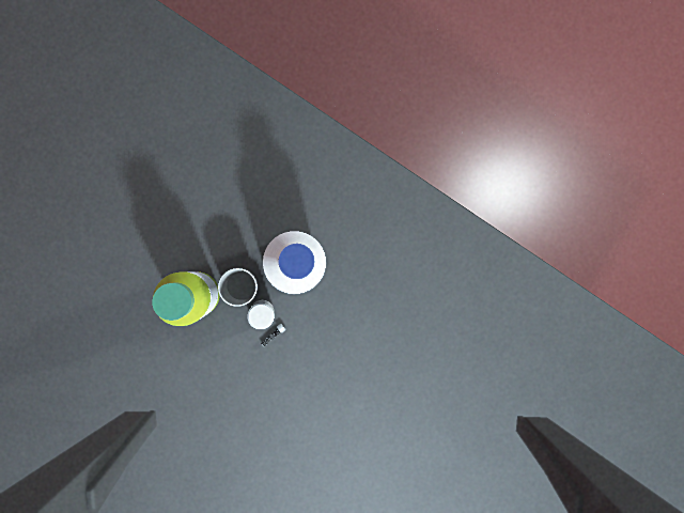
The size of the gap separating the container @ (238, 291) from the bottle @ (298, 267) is 1.1 cm.
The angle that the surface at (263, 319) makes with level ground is 0°.
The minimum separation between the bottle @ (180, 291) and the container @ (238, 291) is 0.6 cm.
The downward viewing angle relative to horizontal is 80°.
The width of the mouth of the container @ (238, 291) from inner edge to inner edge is 3.4 cm.
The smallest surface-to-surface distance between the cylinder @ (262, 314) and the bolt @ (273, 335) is 1.0 cm.
